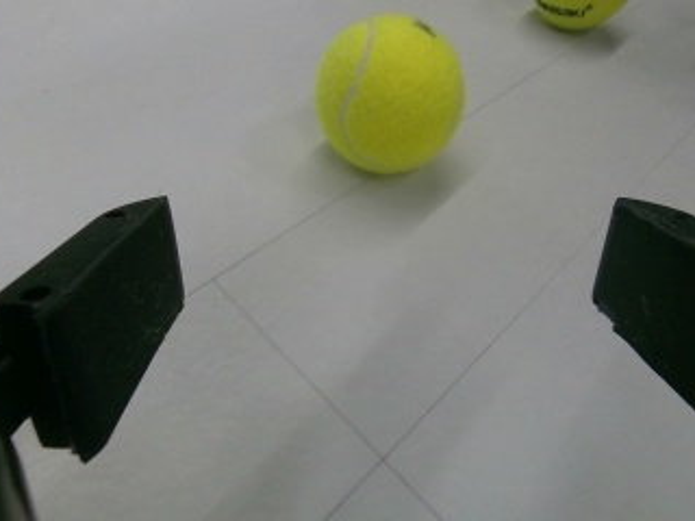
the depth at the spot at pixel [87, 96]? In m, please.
About 0.255 m.
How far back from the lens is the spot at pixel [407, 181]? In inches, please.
About 8.9 in.
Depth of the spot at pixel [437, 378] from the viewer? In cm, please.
About 16.4 cm.
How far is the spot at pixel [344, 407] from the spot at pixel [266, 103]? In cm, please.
About 17.4 cm.
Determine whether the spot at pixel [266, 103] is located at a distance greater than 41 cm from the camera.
Nope.
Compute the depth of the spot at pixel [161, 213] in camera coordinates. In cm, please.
About 9.0 cm.
